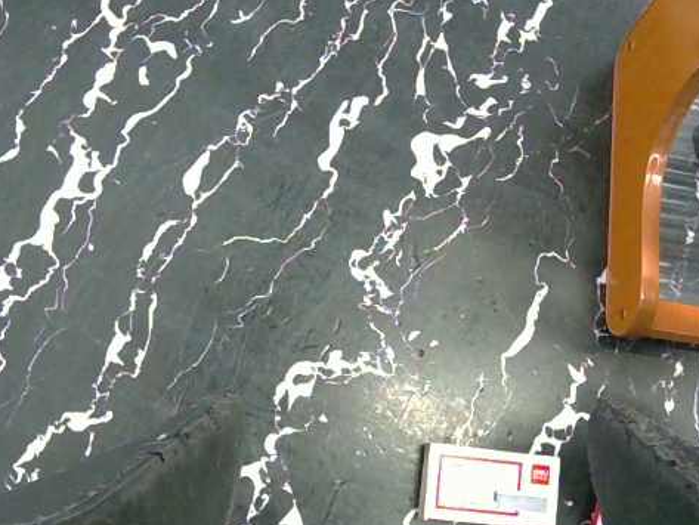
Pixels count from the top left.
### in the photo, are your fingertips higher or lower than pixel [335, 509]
higher

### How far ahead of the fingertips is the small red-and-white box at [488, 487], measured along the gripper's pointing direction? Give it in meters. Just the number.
0.064

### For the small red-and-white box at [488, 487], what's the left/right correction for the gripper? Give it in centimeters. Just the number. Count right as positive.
3.5

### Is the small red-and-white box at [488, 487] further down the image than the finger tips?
yes

